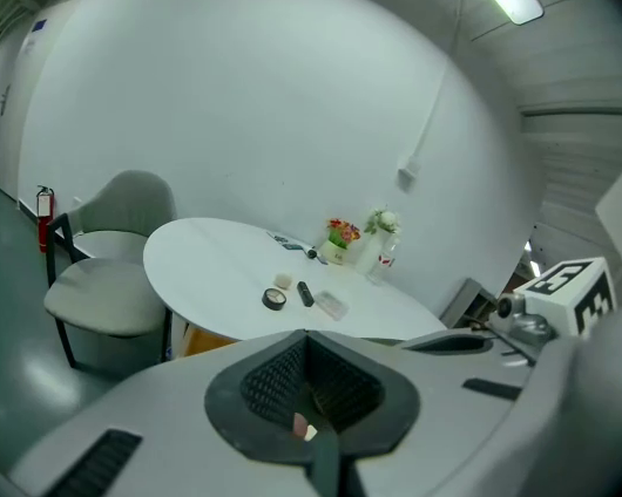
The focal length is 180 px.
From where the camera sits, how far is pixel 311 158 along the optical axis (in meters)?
0.737

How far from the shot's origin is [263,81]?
22.73 inches

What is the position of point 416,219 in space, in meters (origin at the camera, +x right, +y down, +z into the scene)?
(0.596, -0.160, 0.920)

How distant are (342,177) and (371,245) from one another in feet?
1.158

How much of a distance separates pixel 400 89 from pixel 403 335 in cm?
109.7

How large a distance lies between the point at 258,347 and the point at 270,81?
36.99 inches

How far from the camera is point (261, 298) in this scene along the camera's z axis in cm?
35.8

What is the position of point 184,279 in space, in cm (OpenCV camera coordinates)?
(-23.5, 6.0, 28.5)

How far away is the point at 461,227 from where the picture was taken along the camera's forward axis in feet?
3.270

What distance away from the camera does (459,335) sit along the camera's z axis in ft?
0.424

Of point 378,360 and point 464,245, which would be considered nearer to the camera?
point 378,360

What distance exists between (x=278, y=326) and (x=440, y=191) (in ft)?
3.631

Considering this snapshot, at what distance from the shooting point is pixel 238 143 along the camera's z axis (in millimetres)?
665

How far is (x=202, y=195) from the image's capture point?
713 mm

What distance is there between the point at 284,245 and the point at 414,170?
2.446 feet

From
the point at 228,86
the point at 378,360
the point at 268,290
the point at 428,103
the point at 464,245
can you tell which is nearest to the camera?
the point at 378,360

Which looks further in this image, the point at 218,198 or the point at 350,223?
the point at 350,223

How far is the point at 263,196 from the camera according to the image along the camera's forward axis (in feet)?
2.507

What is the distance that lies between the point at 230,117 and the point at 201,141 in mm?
167

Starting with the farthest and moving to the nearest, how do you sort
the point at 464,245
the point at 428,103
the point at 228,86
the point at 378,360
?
the point at 464,245
the point at 428,103
the point at 228,86
the point at 378,360

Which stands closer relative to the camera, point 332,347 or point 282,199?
point 332,347

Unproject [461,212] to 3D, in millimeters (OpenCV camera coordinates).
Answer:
(991, -227, 956)

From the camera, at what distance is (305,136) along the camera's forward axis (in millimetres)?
698
